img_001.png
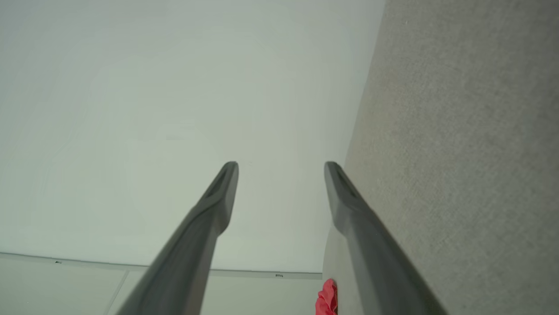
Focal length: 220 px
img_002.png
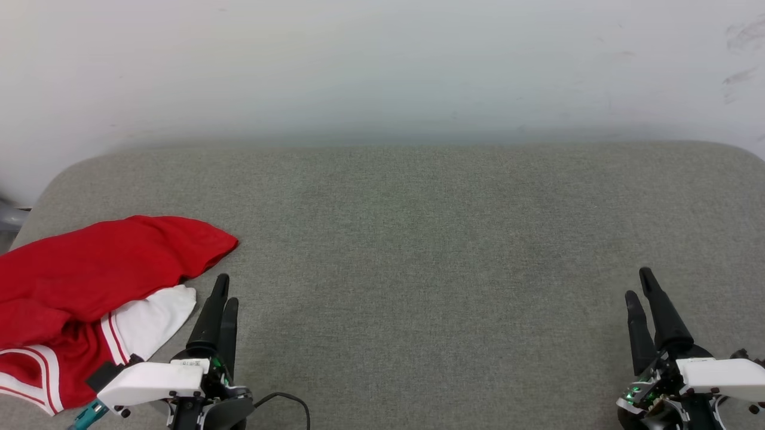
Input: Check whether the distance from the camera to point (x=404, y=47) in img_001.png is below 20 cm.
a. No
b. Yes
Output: a. No
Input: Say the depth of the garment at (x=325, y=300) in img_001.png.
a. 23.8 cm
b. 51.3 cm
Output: b. 51.3 cm
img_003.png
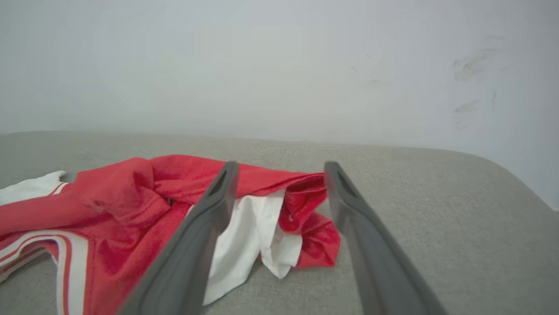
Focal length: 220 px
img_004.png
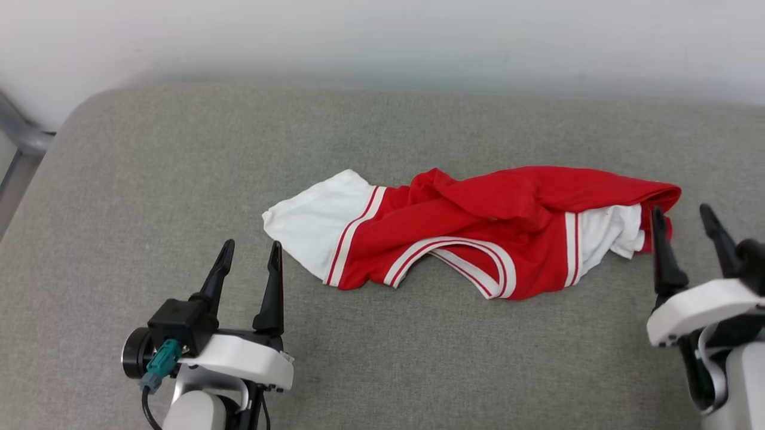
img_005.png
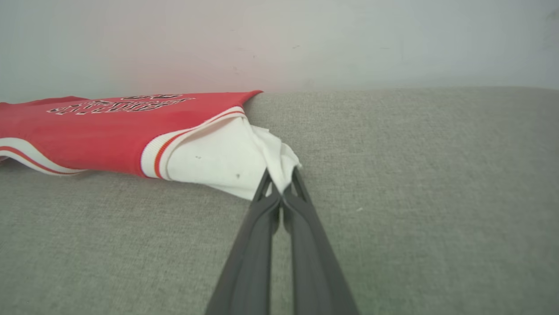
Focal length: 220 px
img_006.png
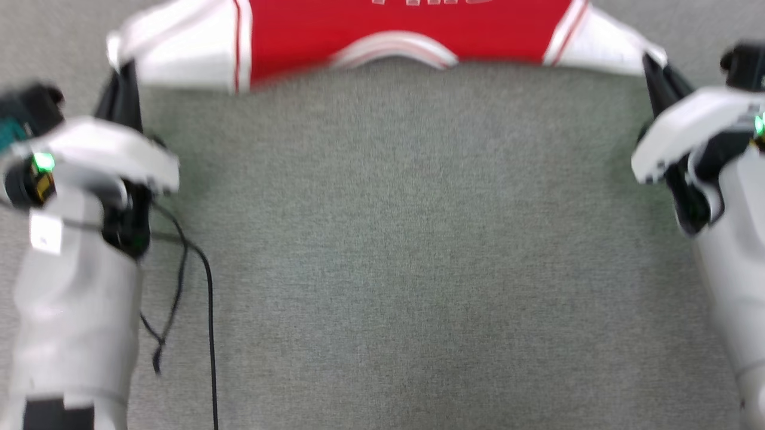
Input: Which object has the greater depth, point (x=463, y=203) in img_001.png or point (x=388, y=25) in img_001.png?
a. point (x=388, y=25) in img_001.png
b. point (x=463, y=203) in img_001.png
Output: a. point (x=388, y=25) in img_001.png
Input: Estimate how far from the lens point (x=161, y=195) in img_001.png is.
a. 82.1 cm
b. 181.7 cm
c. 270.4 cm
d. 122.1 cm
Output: a. 82.1 cm
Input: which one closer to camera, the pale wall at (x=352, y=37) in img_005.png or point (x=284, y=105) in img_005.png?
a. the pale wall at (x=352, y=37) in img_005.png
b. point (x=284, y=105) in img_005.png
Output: b. point (x=284, y=105) in img_005.png
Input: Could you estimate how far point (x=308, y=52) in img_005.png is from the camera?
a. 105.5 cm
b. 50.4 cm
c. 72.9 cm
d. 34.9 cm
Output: d. 34.9 cm
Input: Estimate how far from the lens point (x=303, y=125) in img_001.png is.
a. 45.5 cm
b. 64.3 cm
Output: b. 64.3 cm
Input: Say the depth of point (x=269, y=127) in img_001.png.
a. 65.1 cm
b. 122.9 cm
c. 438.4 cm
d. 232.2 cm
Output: a. 65.1 cm
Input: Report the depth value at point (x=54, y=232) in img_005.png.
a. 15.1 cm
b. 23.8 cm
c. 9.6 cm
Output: a. 15.1 cm
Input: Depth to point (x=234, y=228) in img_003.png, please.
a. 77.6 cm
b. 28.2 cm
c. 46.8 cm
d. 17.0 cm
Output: d. 17.0 cm
